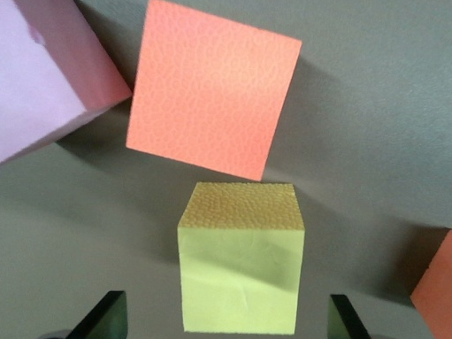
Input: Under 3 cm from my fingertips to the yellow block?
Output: Yep
